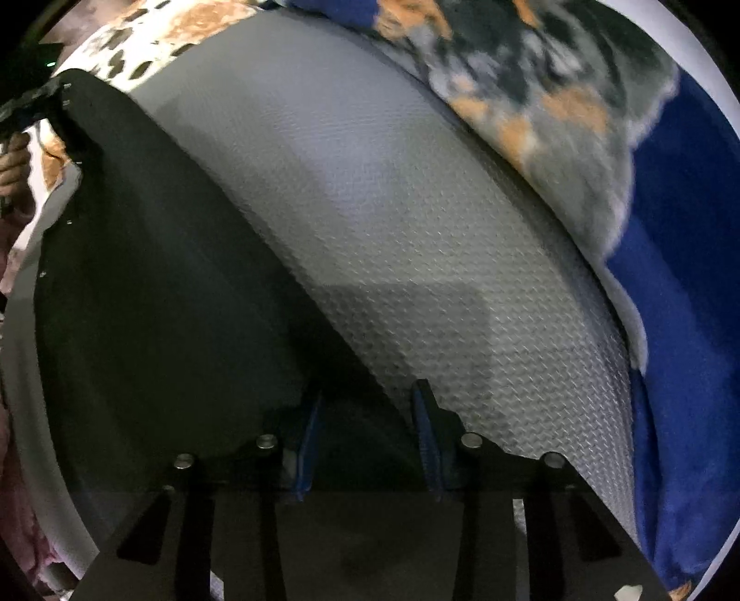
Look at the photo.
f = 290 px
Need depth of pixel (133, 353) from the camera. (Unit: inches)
about 5.2 in

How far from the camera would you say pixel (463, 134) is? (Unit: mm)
about 146 mm

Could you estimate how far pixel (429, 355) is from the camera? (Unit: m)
about 0.125 m

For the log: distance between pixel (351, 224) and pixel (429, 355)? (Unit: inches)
about 3.0 in

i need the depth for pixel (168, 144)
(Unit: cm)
about 17.8 cm

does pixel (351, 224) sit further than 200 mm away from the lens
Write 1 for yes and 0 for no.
0

